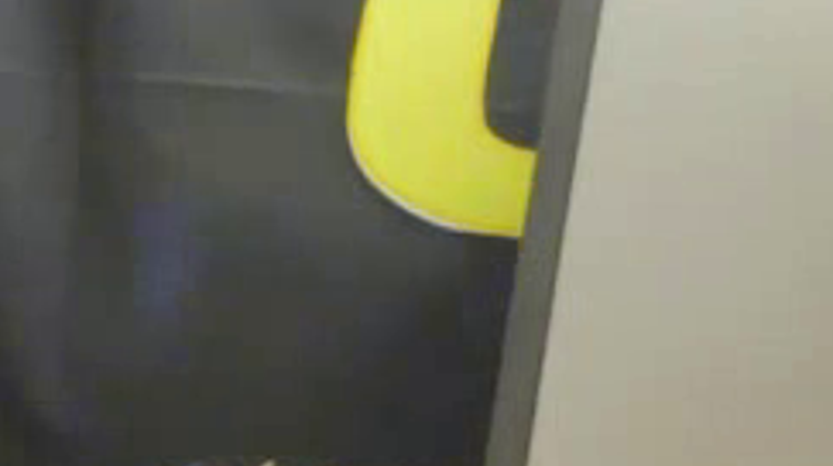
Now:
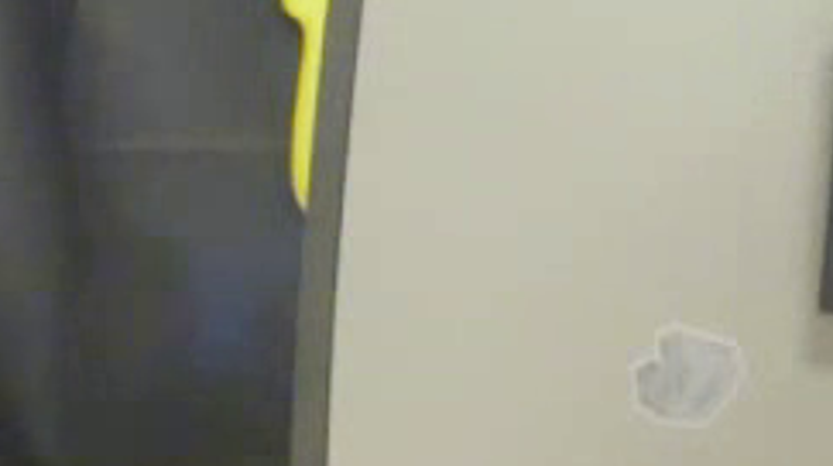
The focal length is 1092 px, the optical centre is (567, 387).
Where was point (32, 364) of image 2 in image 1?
[37, 311]
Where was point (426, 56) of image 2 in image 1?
[680, 16]
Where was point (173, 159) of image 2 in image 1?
[215, 99]
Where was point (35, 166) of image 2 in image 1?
[59, 98]
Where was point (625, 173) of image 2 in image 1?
out of view
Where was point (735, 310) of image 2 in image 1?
out of view
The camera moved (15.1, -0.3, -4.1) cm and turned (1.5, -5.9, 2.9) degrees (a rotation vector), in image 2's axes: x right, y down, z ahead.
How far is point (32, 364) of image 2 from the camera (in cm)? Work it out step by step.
In image 1: (37, 311)
Lens distortion: too large to triangulate
Depth by eye ≈ 102.1 cm
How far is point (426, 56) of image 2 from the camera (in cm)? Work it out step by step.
In image 1: (680, 16)
Lens distortion: too large to triangulate
Depth by eye ≈ 48.3 cm
